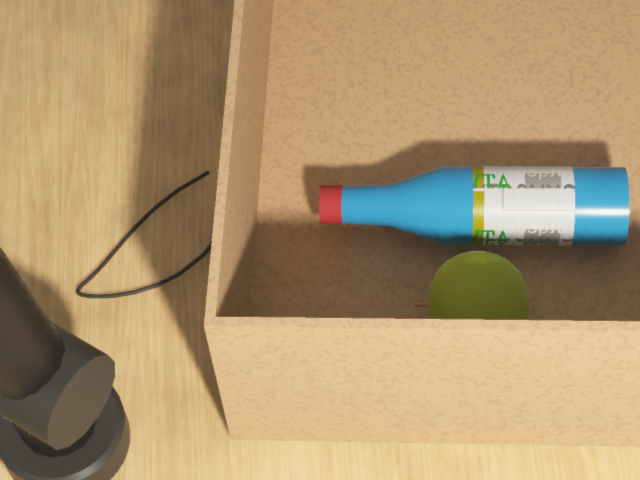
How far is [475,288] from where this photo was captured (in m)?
1.07

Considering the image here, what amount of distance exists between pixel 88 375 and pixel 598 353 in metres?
0.33

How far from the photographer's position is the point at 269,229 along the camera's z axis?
119.7cm

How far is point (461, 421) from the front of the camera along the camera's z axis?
1063 millimetres

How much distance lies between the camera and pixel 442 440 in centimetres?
109.1

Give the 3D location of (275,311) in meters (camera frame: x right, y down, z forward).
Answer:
(-0.034, 0.054, 1.157)

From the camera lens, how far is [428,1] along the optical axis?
131.5 cm

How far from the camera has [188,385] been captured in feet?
3.71

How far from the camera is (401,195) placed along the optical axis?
1.15 meters

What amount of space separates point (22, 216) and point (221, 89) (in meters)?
0.20

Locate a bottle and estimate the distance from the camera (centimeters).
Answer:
(493, 205), 113.3 centimeters

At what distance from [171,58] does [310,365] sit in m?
0.40

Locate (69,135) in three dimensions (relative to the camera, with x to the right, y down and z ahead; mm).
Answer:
(-208, -87, 1261)

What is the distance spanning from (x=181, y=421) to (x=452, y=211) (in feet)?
0.83

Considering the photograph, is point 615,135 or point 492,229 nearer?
point 492,229

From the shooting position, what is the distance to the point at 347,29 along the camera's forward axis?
1.30 m

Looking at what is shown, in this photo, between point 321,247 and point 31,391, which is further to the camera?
point 321,247

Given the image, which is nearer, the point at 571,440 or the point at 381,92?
the point at 571,440
